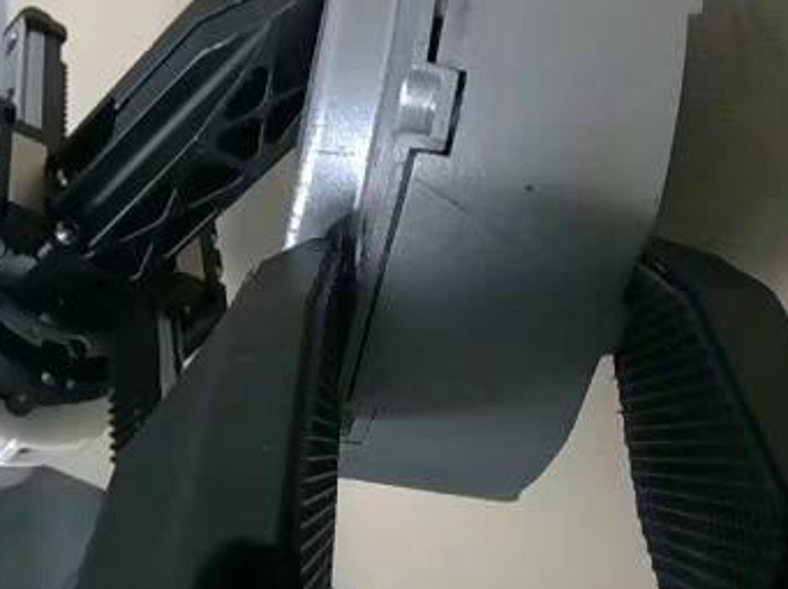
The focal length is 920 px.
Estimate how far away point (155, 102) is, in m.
0.149
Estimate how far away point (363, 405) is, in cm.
9.2
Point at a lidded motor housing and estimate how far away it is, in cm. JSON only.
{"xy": [525, 137], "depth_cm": 8.1}
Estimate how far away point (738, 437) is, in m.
0.065
